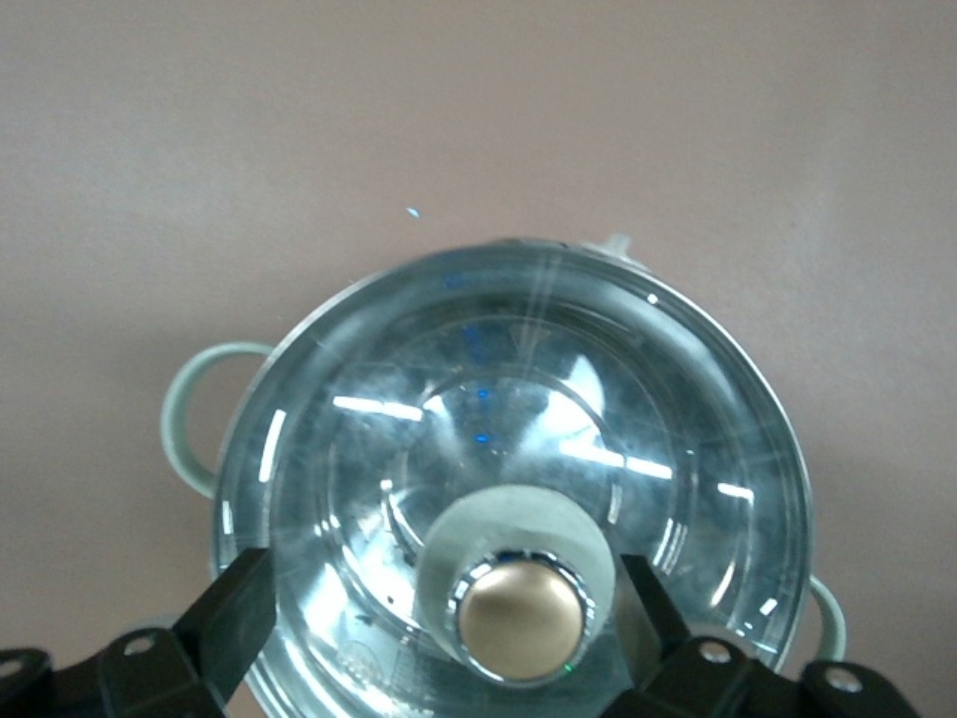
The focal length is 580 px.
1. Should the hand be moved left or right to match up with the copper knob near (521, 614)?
right
